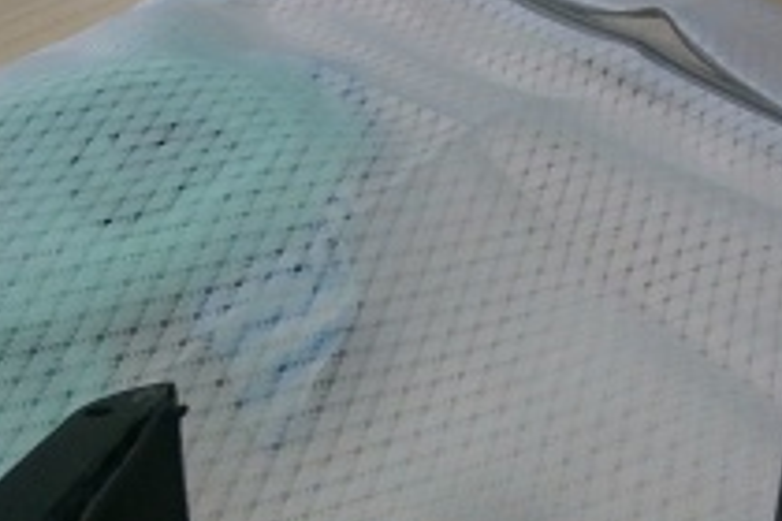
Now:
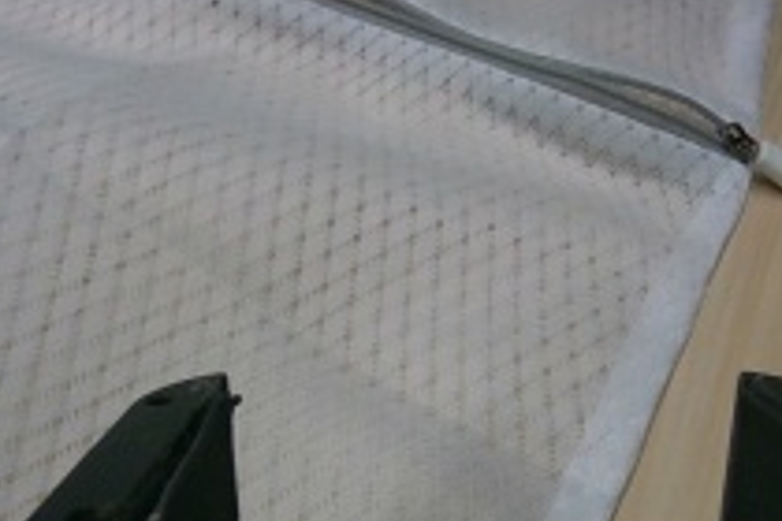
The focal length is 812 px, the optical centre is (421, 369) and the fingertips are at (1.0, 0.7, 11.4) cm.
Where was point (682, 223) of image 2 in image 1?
out of view
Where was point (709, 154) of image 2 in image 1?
out of view
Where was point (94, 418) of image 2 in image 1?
[499, 330]
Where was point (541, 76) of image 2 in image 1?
out of view
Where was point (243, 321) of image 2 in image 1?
[609, 288]
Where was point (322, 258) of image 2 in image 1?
[673, 255]
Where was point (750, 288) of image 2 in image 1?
out of view
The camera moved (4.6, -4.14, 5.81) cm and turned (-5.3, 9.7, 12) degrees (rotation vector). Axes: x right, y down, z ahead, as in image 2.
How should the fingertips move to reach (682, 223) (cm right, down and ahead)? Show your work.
Same point in image 1: out of view, so can't triangulate
Estimated depth ≈ 20.9 cm
Right of the camera = (x - centre x) · depth / focal length = (682 - 421) · 20.9 / 812 = 6.7 cm
Down from the camera = (y - centre y) · depth / focal length = (223 - 369) · 20.9 / 812 = -3.8 cm
Offset = (right, down, depth) - fingertips = (6.7, -3.8, 20.9) - (1.0, 0.7, 11.4) = (5.7, -4.5, 9.5) cm
Would the fingertips close on that exact spot? no
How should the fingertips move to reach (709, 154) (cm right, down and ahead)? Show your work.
Same point in image 1: out of view, so can't triangulate
Estimated depth ≈ 22.0 cm
Right of the camera = (x - centre x) · depth / focal length = (709 - 421) · 22.0 / 812 = 7.8 cm
Down from the camera = (y - centre y) · depth / focal length = (154 - 369) · 22.0 / 812 = -5.8 cm
Offset = (right, down, depth) - fingertips = (7.8, -5.8, 22.0) - (1.0, 0.7, 11.4) = (6.8, -6.5, 10.6) cm
Would the fingertips close on that exact spot? no
